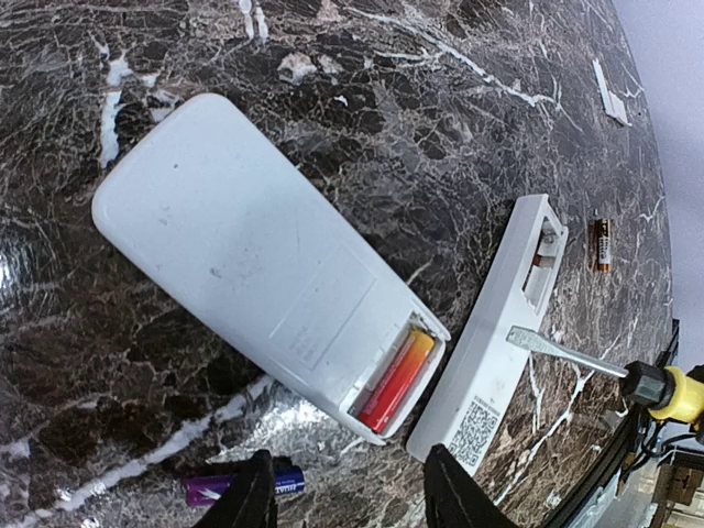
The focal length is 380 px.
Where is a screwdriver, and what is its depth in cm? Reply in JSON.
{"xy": [641, 380], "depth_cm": 9.1}
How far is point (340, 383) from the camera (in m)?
0.119
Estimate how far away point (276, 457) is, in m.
0.125
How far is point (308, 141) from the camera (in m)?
0.134
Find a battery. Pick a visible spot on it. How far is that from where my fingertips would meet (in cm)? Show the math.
Where the fingertips would meet: pixel (351, 465), depth ~ 9.2 cm
Battery: pixel (407, 365), depth ~ 14.1 cm
Ahead = object depth - fingertip depth = 14.1 - 9.2 = 4.9 cm
Right of the fingertips ~ 2.3 cm
Down from the fingertips ~ -1.5 cm
Distance = sqrt(ahead**2 + right**2 + down**2) = sqrt(4.9**2 + 2.3**2 + (-1.5)**2) = 5.6 cm
